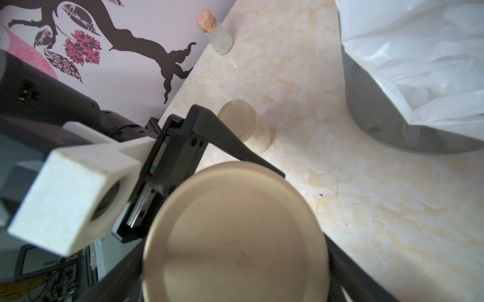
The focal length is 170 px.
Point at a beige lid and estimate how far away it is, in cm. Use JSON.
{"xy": [236, 243], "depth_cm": 7.3}
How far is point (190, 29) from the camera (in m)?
0.61
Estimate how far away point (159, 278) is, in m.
0.07
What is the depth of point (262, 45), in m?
0.48
